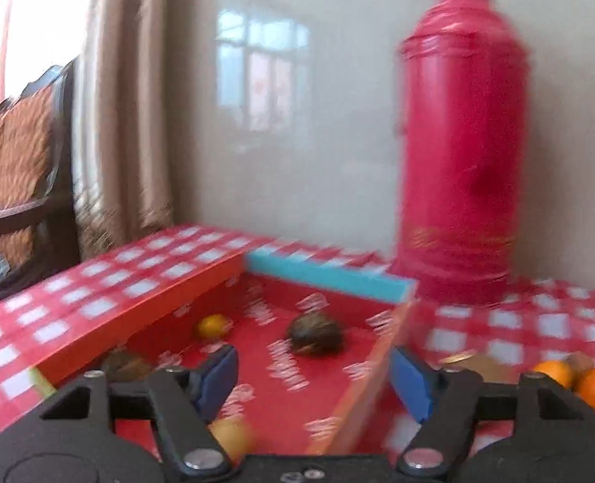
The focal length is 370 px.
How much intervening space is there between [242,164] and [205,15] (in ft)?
1.03

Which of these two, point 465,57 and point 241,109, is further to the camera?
point 241,109

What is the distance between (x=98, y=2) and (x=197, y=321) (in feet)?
2.13

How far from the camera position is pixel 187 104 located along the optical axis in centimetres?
67.2

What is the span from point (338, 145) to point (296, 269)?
27.7 centimetres

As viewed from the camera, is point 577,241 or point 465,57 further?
point 577,241

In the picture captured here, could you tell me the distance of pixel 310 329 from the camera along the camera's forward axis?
0.28m

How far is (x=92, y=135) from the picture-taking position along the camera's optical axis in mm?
595

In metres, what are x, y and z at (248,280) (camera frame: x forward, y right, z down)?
(0.367, -0.048, 0.038)

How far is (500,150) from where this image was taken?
313mm

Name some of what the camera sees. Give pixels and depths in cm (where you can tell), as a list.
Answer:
- box [325, 275]: 33.0 cm
- small yellow-tan fruit [232, 438]
- tall pink flask [462, 151]: 32.5 cm
- dark bumpy fruit [315, 334]: 28.3 cm
- brown fruit [485, 365]
- tiny yellow fruit [213, 326]: 30.4 cm

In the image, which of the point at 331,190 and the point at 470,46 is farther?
the point at 331,190

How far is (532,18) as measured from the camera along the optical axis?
36.2 centimetres

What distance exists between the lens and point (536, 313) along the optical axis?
13.28 inches

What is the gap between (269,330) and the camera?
12.84 inches

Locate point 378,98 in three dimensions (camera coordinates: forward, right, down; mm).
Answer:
(502, 114, -208)

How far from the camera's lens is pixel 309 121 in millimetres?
563

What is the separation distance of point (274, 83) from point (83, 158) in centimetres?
38.6
